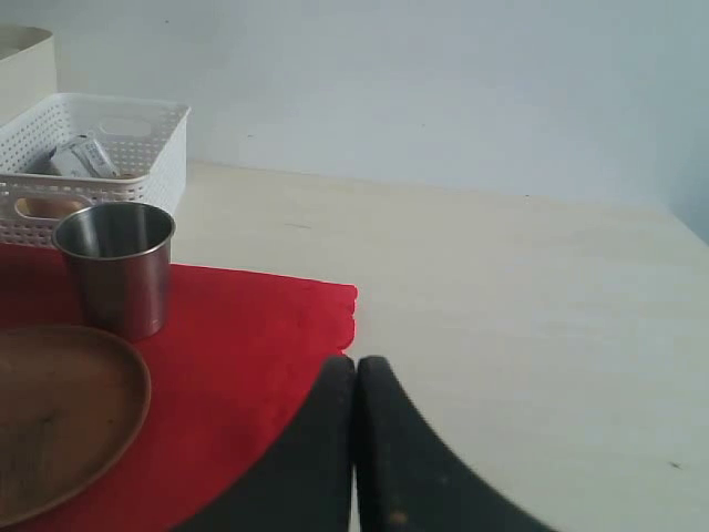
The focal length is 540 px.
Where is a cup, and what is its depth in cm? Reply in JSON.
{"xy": [114, 244], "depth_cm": 41.4}
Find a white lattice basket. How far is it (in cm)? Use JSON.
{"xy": [141, 133], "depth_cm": 62.0}
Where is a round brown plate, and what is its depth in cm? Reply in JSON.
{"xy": [74, 382], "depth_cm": 34.9}
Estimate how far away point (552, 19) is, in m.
0.58
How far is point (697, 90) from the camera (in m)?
0.62
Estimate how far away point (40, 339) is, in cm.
37.0
